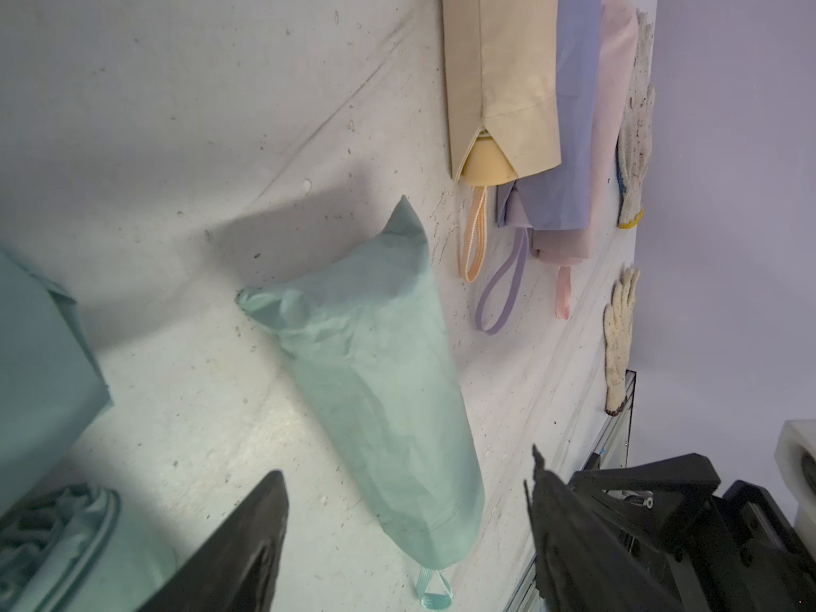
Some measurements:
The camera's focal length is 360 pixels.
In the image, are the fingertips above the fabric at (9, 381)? no
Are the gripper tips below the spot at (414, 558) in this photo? no
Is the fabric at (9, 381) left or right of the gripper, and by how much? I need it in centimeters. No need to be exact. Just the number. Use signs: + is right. -9
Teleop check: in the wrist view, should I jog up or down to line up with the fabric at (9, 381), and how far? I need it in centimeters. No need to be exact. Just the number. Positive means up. 3
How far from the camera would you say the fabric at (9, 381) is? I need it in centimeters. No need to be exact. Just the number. 8
